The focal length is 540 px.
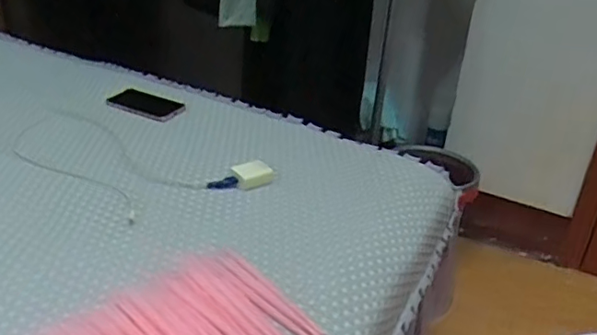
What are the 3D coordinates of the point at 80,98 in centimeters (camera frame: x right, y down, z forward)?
(-43.8, -14.0, 109.2)

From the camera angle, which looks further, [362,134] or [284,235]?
[362,134]

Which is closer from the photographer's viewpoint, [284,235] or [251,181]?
[284,235]

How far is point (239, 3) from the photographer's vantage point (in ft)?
3.924

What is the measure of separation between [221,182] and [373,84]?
814mm

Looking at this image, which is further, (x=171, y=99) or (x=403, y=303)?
(x=171, y=99)

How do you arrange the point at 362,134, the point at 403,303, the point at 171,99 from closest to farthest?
1. the point at 403,303
2. the point at 171,99
3. the point at 362,134

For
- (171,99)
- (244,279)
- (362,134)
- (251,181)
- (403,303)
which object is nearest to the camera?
(244,279)

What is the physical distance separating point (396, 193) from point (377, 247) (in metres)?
0.155

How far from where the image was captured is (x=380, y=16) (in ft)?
4.364

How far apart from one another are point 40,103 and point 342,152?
59.7 cm

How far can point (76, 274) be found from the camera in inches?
25.35

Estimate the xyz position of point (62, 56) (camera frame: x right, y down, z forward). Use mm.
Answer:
(-572, -269, 1316)

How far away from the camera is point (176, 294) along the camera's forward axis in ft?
1.976

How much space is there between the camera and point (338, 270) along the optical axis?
2.291 ft

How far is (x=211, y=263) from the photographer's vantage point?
66.2 cm

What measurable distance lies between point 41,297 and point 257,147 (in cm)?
44.3

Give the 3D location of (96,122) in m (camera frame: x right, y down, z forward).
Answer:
(-0.372, -0.082, 1.000)

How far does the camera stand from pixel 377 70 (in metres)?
1.491

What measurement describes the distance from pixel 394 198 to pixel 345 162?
0.131 meters

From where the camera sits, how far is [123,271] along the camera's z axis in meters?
0.652

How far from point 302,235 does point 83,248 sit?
0.286 m

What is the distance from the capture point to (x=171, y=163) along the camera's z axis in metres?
0.885
